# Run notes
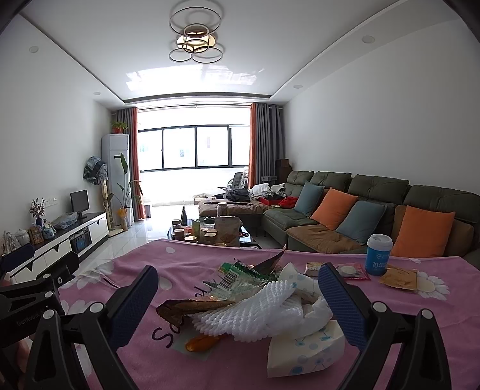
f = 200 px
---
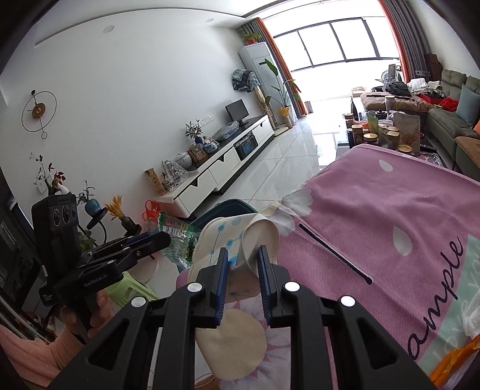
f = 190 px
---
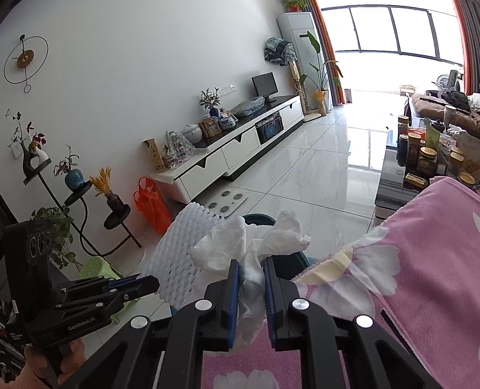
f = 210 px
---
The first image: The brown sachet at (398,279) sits 26.1 centimeters from the camera.
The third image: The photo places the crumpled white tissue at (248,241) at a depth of 12.5 centimeters.
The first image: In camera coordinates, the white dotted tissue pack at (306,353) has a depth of 13.1 centimeters.
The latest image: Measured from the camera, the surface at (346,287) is 15.3 centimeters away.
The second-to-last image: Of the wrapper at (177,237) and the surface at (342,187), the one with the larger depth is the surface at (342,187).
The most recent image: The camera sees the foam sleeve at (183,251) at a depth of 20.0 centimeters.
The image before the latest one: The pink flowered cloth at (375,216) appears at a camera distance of 18.2 centimeters.
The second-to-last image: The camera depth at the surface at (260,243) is 12.2 centimeters.
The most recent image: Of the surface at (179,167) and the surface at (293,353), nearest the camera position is the surface at (293,353).
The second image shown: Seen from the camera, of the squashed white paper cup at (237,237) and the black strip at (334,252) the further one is the black strip.
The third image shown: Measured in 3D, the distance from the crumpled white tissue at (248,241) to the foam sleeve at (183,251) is 10.2 centimeters.
